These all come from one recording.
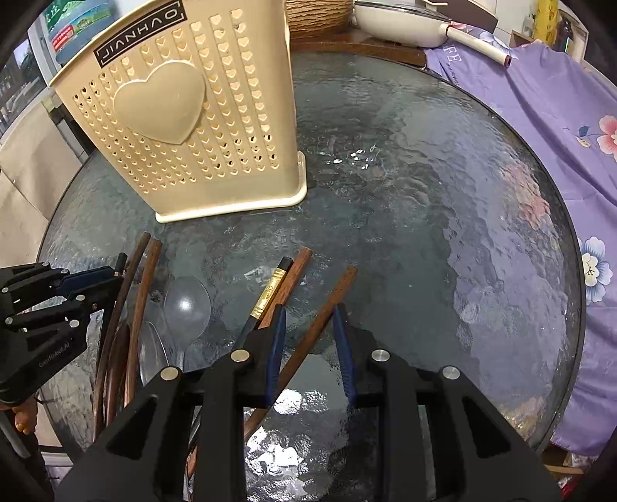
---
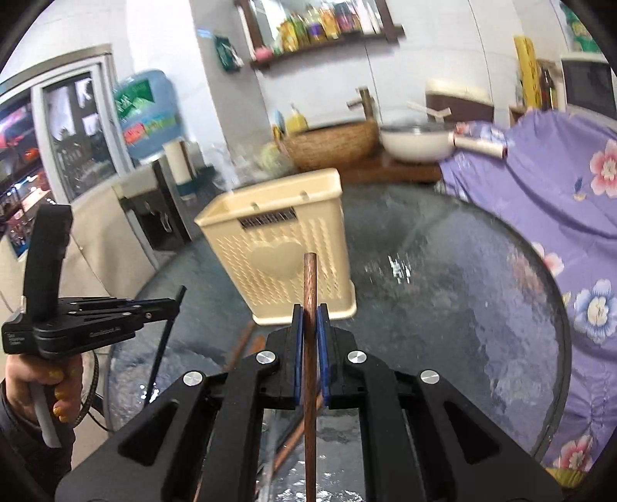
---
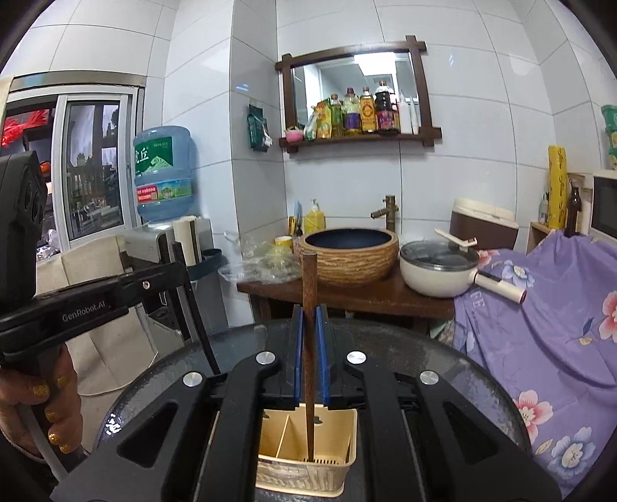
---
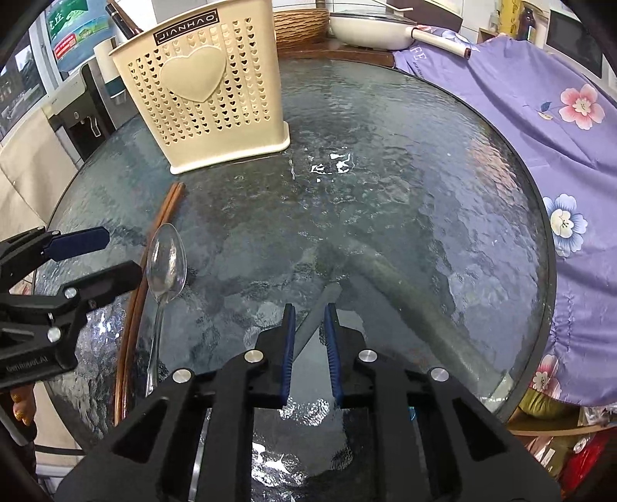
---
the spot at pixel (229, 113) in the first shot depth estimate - 99 millimetres
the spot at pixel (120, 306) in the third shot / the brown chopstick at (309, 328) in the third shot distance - 99 millimetres
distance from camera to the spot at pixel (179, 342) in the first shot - 132 millimetres
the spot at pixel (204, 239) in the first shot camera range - 168 millimetres
